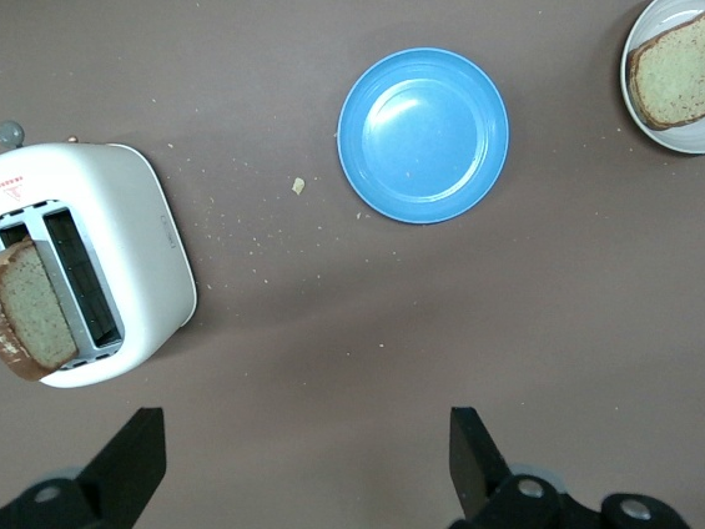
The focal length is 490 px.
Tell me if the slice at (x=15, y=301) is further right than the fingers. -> no
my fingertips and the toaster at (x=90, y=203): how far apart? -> 34 centimetres
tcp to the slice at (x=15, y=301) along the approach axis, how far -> 21 centimetres
